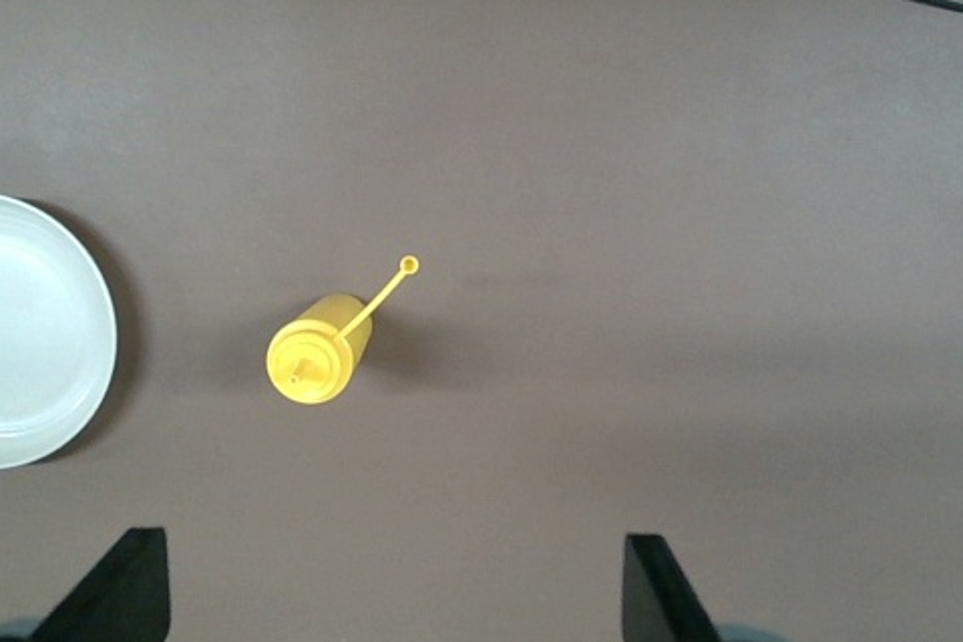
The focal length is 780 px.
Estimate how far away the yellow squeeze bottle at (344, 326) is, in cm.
43.1
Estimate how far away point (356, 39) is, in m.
0.554
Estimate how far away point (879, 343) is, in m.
0.568
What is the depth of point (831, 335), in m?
0.568
